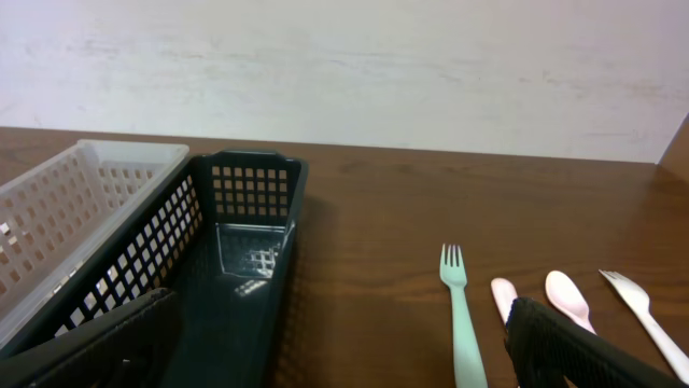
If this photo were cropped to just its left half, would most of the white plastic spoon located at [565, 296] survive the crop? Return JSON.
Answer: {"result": "no"}
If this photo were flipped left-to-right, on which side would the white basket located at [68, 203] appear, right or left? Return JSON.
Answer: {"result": "right"}
